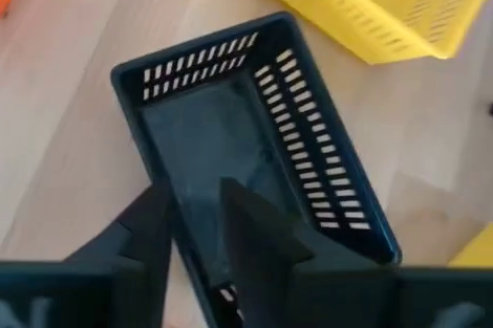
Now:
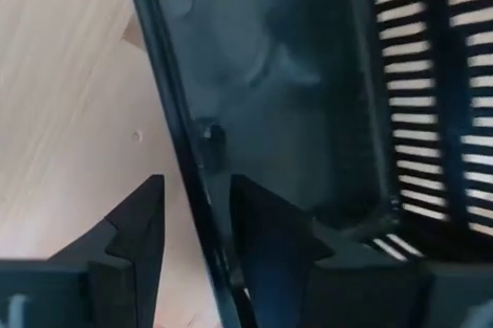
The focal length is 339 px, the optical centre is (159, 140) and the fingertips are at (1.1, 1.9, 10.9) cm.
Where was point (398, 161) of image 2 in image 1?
[311, 203]
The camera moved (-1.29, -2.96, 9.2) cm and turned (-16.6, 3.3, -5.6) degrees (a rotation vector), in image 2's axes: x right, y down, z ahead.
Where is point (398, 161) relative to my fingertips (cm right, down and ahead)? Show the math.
Match in image 1: (311, 203)
Lens distortion: small
Without the rotation = (311, 203) rotated by (16.6, -3.3, 5.6) degrees = (284, 117)
Shift in x = 284 - 398 = -114 px
Pixels from centre = 284 - 159 = 125 px
Depth = (focal length * move right - pixels from centre * move ahead) / shift = (339 * (-1.29) - 125 * 9.2) / (-114) = (-437.31 - 1150) / (-114) = -1587.31 / (-114) = 13.9 cm
Right of the camera = (x - centre x) * depth / focal length = (398 - 159) * 13.9 / 339 = 9.8 cm
Down from the camera = (y - centre y) * depth / focal length = (161 - 140) * 13.9 / 339 = 0.9 cm
From the fingertips = (right, down, depth) - fingertips = (9.8, 0.9, 13.9) - (1.1, 1.9, 10.9) = (8.7, -1.0, 3.0) cm
Is that point where the fingertips would close? no
